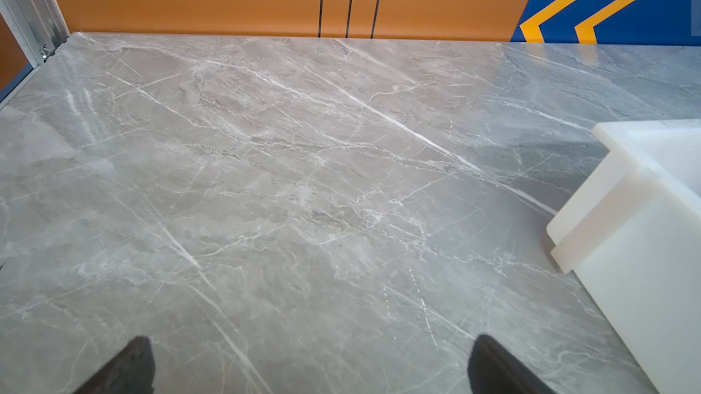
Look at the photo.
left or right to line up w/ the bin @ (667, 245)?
right
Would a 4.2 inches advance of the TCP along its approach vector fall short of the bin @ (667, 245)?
Nope
